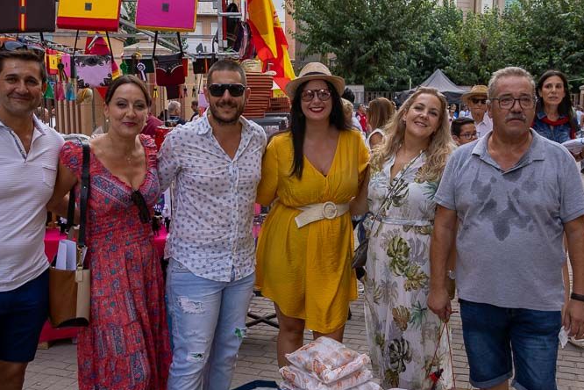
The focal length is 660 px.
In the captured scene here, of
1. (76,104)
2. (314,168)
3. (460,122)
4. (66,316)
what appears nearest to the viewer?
(66,316)

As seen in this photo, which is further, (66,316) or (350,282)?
(350,282)

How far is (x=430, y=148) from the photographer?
142 inches

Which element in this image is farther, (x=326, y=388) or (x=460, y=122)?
(x=460, y=122)

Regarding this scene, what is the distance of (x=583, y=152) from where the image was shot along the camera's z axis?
4654 mm

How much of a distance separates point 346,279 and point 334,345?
52 centimetres

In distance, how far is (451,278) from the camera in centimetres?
364

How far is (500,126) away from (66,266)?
206 cm

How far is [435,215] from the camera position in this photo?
335 centimetres

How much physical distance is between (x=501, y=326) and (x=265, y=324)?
314 centimetres

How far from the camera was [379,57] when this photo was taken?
75.3 ft

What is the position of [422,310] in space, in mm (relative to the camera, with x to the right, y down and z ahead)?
(699, 618, 3538)

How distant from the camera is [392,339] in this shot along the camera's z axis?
3618mm

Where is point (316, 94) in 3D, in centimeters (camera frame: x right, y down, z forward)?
(13, -54, 357)

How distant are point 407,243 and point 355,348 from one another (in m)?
2.08

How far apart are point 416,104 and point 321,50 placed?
66.7ft

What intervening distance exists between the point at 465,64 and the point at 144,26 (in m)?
28.2

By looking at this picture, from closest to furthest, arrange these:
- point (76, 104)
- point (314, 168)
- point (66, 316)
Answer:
point (66, 316)
point (314, 168)
point (76, 104)

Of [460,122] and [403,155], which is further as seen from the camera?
[460,122]

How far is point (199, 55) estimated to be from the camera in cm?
935

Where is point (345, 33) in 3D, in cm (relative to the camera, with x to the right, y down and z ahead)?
(184, -547, 2247)

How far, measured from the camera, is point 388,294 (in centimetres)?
359

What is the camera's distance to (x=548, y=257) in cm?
289
